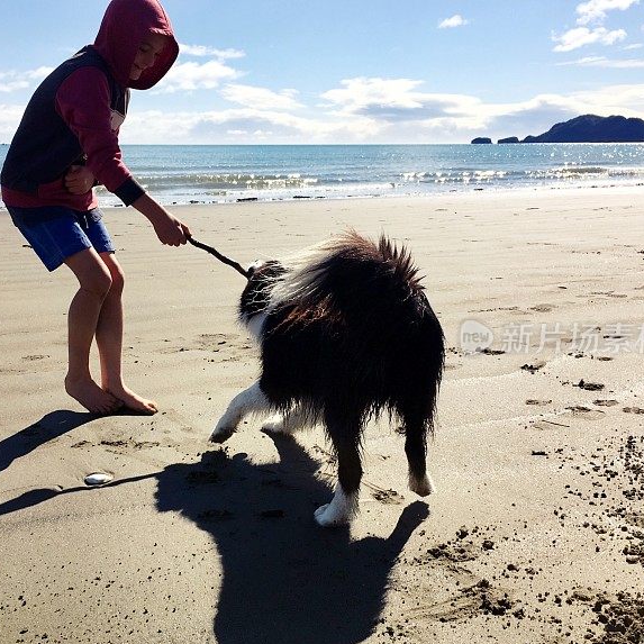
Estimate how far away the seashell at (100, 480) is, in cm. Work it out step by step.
Edge pixels: (83, 479), (113, 478)
Physical size ≈ 12.5 cm
Size in pixels = √((113 − 83)² + (479 − 478)²) = 30 px
Focal length ≈ 730 px
Depth = focal length × physical size ÷ size in pixels = 730 × 12.5 ÷ 30 = 304.2 cm
